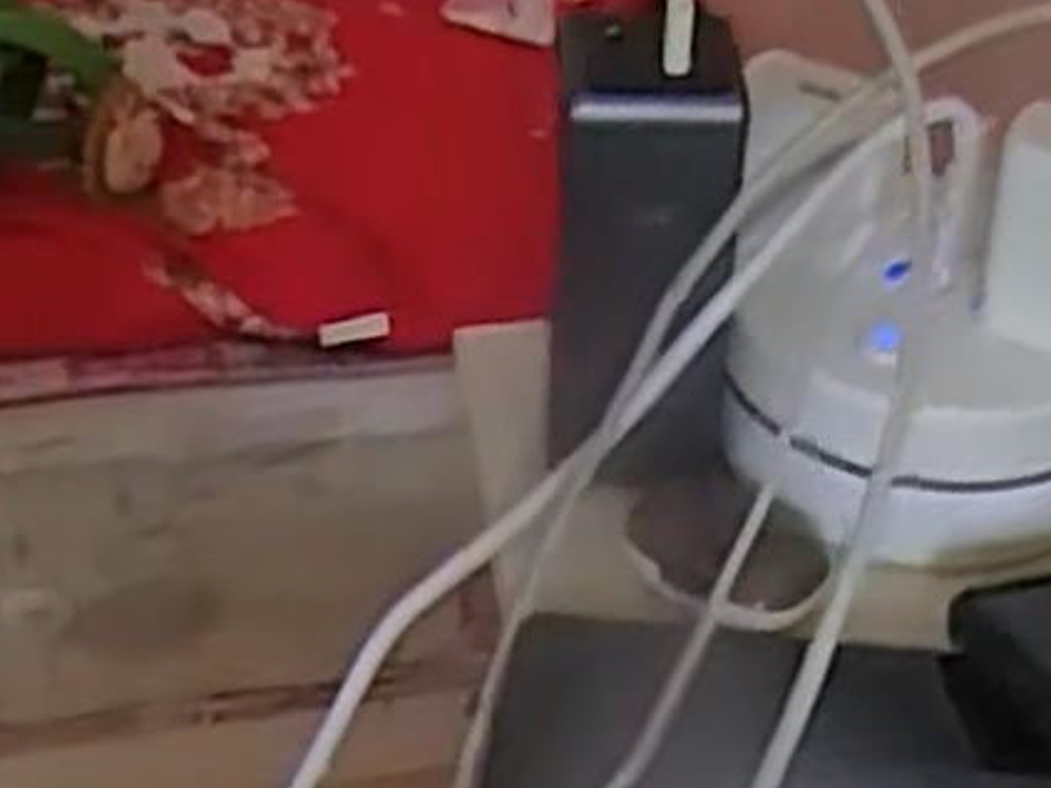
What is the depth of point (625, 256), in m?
0.485
